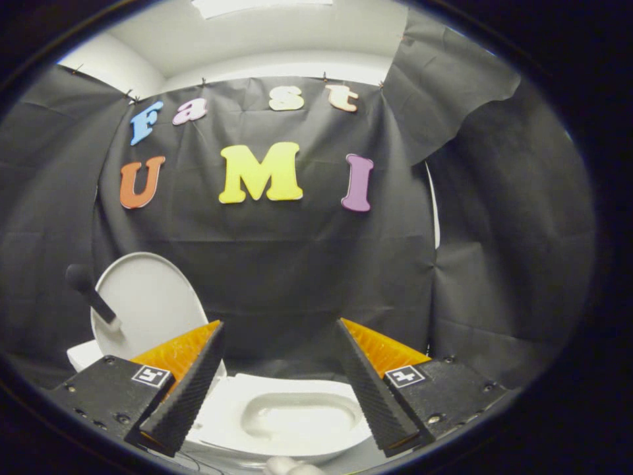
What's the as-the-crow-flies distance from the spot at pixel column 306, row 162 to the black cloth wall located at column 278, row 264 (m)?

approx. 0.567 metres

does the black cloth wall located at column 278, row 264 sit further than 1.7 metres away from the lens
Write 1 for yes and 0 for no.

0

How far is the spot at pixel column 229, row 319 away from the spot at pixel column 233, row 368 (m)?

approx. 0.396 metres

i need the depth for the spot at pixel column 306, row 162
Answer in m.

approx. 0.957 metres

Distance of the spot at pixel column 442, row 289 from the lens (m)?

approx. 0.845 metres

